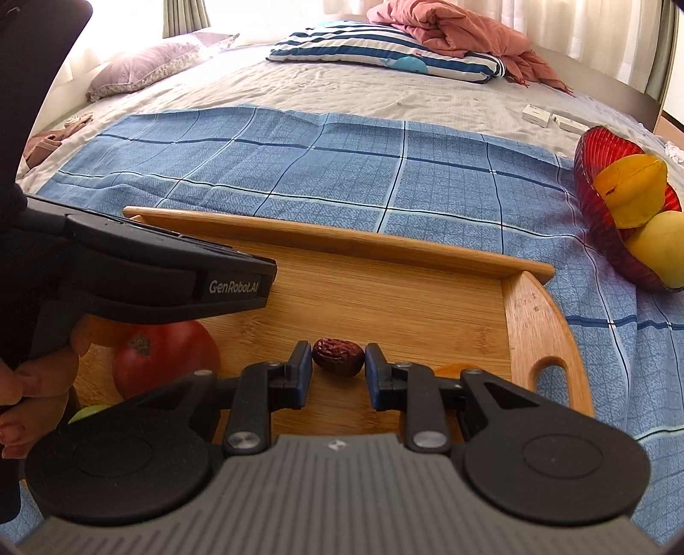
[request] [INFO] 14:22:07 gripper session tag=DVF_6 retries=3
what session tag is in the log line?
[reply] DVF_6
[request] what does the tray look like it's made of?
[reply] It looks like it's made of wood or bamboo.
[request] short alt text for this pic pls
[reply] Gripper holding a wrinkled dark red fruit
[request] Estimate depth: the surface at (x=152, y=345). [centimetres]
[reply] 13.8
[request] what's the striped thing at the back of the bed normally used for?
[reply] Resting your head on
